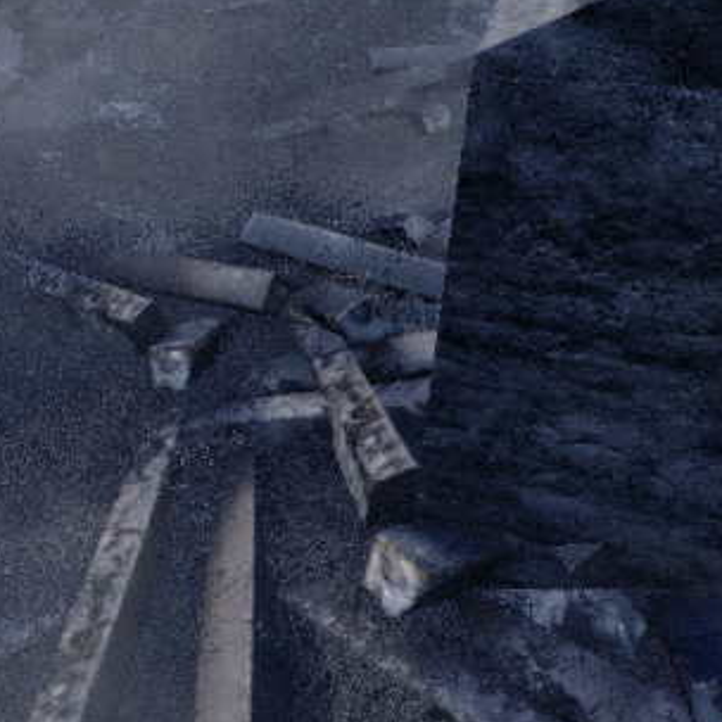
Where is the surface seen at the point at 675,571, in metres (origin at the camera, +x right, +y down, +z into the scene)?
(0.92, 0.62, 2.65)

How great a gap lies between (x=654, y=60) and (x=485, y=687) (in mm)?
1974

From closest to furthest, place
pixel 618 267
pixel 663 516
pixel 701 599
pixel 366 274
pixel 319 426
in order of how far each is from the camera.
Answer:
pixel 618 267 < pixel 663 516 < pixel 701 599 < pixel 319 426 < pixel 366 274

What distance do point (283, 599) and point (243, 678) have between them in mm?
462

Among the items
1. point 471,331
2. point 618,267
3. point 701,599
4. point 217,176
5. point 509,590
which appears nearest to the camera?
point 618,267

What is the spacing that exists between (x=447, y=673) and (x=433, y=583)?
1.17 feet

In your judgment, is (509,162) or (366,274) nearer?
(509,162)

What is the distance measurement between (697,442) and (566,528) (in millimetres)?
568

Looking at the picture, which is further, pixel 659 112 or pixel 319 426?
pixel 319 426

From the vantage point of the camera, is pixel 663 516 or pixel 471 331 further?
pixel 663 516

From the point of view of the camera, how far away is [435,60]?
201 inches

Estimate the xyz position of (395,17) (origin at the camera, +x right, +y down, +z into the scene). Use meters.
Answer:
(0.25, -2.75, 5.94)

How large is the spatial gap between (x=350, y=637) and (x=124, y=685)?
78 centimetres

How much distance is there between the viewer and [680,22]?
146cm

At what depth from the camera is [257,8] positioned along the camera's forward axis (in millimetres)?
6834

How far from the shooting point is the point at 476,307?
205 cm

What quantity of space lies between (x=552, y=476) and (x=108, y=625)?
144cm

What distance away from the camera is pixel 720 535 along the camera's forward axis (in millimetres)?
2455

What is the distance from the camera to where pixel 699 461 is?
2.26m

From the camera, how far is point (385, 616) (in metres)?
2.74

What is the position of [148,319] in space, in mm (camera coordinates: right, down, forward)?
(-981, -196, 3347)

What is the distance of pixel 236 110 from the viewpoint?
17.0 feet

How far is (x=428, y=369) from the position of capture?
3.43 metres
